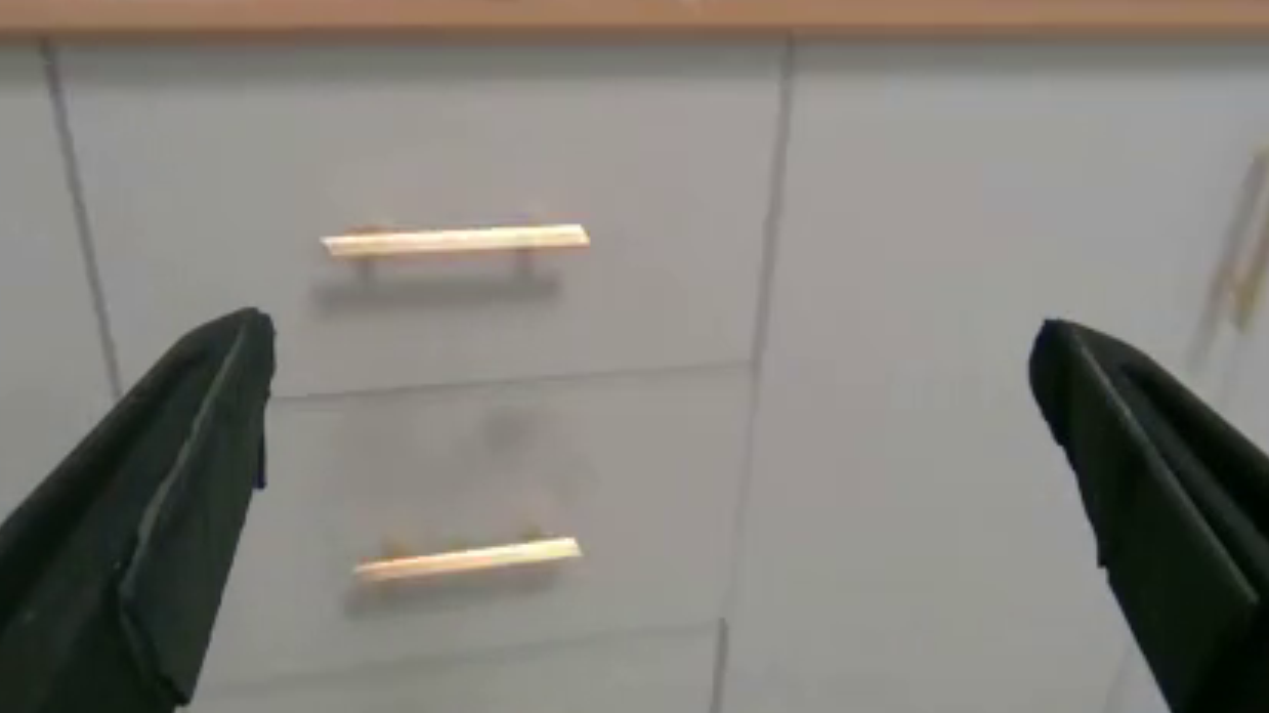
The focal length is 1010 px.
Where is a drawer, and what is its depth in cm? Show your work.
Pixel: (259, 152)
Endpoints: (90, 221), (763, 221)
Size in pixels = 763 − 90 = 673 px
Physical size ≈ 39.0 cm
Distance from the camera = focal length × physical size ÷ size in pixels = 1010 × 39.0 ÷ 673 = 58.5 cm
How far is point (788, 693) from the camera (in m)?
0.861
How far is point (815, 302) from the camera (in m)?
0.680
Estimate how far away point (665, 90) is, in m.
0.583
